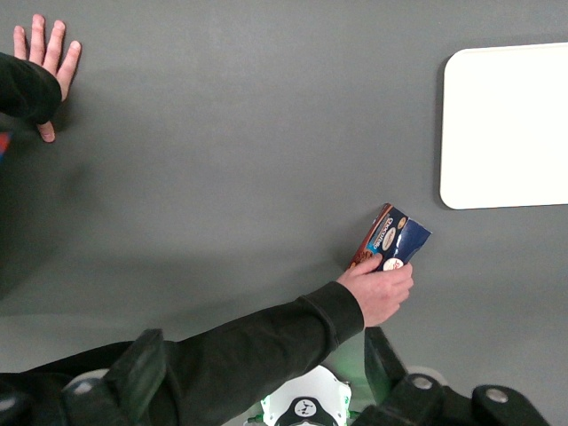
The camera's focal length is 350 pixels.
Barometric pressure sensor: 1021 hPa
In the actual world, the spot at 282,88 is how far from the cookie box seen at 395,239? Measure in meters. Reply in plain English.

The distance is about 0.285 m.

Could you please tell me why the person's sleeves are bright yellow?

The sleeves are actually dark, close to black, rather than bright yellow.

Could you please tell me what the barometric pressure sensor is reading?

1021 hPa

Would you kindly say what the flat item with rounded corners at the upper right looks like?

It looks like a plain white rectangular panel or board, partly cut off by the edge of the photo.

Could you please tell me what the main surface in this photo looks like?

It is a plain, smooth grey surface.

How far is the cookie box seen at 395,239 from where the picture was taken? Measure in meters. Reply in plain English.

Looks like 0.523 m.

